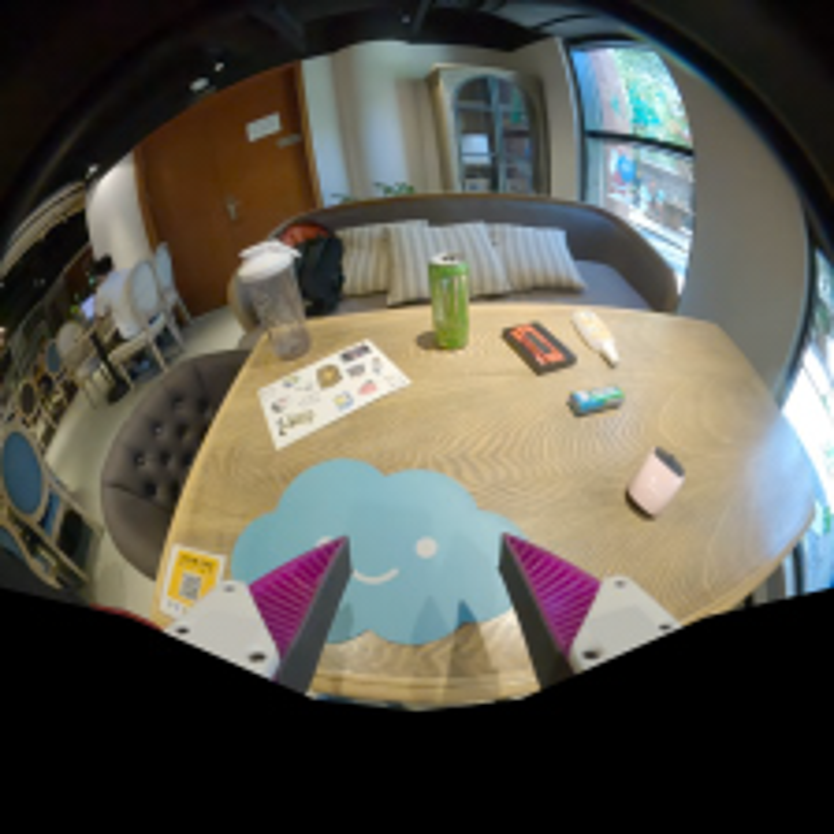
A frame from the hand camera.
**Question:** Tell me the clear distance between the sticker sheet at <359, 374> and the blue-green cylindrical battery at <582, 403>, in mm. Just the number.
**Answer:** 240

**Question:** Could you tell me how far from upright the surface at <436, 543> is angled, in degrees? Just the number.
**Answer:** 89

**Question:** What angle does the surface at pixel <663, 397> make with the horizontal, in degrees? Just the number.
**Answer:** 0

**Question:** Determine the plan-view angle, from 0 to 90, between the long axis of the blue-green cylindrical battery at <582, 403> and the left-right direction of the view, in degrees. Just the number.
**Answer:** 3

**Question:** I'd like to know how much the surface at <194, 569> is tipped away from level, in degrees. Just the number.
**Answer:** 1

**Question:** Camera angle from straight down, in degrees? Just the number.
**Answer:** 44

